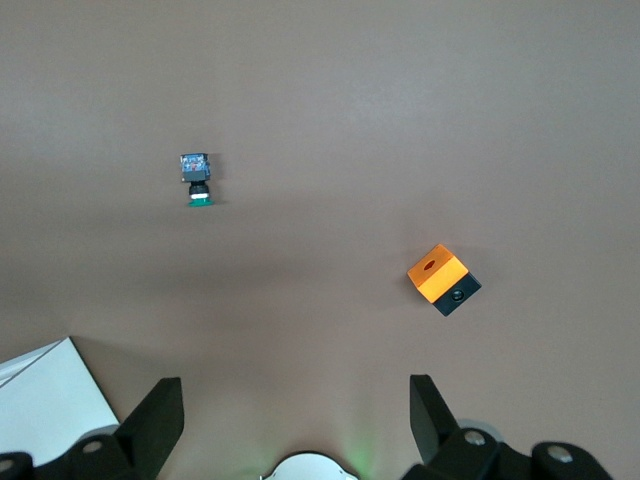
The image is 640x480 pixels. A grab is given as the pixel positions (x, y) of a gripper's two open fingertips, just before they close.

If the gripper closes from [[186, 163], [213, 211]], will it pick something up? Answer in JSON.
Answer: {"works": false, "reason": "finger_hits_object"}

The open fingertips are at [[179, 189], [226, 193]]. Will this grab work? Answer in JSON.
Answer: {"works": true}

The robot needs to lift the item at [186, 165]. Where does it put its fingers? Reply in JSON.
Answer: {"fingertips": [[181, 179], [218, 179]]}

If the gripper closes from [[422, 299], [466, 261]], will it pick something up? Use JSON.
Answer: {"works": true}

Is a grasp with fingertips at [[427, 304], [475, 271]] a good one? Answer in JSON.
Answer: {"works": true}

